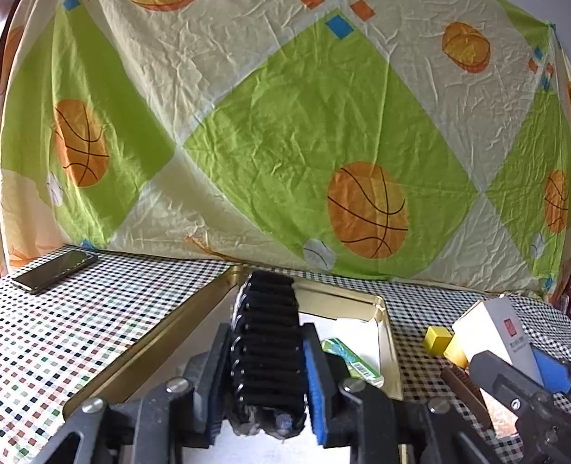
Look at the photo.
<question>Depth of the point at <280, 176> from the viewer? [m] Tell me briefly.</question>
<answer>The depth of the point at <280, 176> is 0.428 meters.</answer>
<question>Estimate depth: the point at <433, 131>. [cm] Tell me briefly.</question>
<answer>The point at <433, 131> sits 42.0 centimeters from the camera.</answer>
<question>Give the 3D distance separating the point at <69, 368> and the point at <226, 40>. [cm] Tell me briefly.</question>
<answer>The distance separating the point at <69, 368> and the point at <226, 40> is roughly 47.5 centimeters.</answer>
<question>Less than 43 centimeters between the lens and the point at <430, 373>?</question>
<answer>Yes</answer>
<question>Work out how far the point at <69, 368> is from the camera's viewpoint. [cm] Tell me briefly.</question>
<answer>From the viewpoint of this photo, the point at <69, 368> is 17.7 centimeters away.</answer>
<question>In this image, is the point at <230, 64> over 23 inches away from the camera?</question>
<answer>No</answer>
